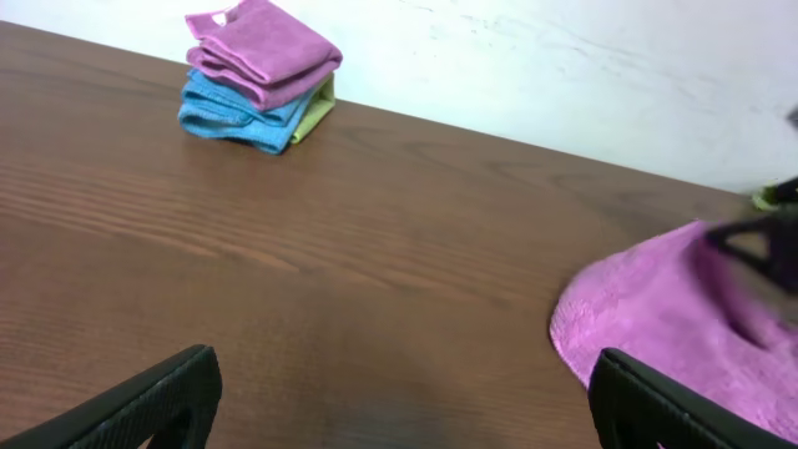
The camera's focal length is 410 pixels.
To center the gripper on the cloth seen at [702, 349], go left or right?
Right
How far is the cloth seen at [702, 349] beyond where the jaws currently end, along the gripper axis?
7.7 in
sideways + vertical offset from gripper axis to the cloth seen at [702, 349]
Right: 10.3 in, down: 7.0 in
